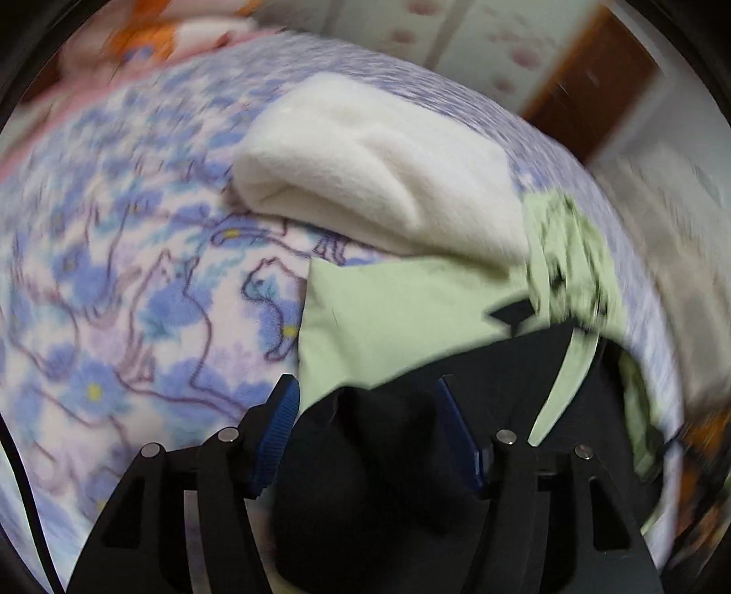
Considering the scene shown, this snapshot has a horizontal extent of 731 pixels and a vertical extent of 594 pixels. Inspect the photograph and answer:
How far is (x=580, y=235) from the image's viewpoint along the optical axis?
12.22 inches

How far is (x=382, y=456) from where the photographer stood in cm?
12.6

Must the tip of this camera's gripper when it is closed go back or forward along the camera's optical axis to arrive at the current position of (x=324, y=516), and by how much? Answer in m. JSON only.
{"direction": "back", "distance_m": 0.021}

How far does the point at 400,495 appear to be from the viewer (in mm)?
120

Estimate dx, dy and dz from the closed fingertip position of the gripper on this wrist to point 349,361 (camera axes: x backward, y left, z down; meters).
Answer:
(-0.026, 0.008, -0.007)

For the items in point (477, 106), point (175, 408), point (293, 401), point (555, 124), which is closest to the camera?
point (293, 401)

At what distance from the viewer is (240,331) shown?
161 millimetres

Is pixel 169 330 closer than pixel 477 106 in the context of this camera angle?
Yes

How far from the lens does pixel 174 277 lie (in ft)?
0.53

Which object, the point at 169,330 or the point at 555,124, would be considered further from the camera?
the point at 555,124

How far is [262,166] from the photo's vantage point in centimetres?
16.7

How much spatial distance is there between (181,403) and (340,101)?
0.27m

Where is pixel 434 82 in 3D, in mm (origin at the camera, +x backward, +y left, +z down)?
(-713, -243, -786)

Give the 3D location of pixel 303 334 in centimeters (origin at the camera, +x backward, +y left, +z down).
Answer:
(-15.9, 3.4, 1.3)

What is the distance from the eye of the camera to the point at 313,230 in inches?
8.60

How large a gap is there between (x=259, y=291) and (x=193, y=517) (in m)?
0.15

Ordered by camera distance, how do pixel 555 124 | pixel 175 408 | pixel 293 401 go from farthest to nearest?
pixel 555 124, pixel 175 408, pixel 293 401

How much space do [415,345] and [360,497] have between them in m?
0.10

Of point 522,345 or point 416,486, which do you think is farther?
point 522,345

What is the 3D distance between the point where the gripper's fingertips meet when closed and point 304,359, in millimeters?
39

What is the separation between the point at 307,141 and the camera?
0.17 m

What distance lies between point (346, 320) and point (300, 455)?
8.1 cm

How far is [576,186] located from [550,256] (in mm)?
655

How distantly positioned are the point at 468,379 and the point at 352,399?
77 millimetres

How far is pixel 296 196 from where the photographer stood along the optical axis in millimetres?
195

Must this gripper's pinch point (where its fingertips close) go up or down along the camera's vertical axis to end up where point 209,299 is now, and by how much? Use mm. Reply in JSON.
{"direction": "up", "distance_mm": 42}

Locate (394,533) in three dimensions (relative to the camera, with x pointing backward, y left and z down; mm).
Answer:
(-111, -16, 113)
